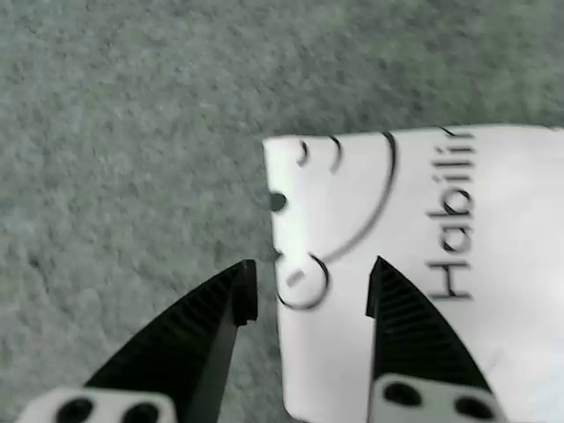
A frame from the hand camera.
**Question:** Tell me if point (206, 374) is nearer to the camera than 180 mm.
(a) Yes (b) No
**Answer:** a

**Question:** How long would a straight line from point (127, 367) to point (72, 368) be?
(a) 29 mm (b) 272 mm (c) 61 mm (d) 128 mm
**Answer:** d

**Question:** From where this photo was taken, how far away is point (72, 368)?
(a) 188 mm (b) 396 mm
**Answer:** a

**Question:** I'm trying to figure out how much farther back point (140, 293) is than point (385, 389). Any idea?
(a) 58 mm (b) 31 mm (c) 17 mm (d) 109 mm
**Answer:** d

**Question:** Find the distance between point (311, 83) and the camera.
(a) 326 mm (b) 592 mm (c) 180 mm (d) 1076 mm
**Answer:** c

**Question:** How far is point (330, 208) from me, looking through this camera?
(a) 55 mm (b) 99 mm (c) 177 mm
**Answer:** c

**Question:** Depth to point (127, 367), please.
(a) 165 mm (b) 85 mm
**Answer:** b

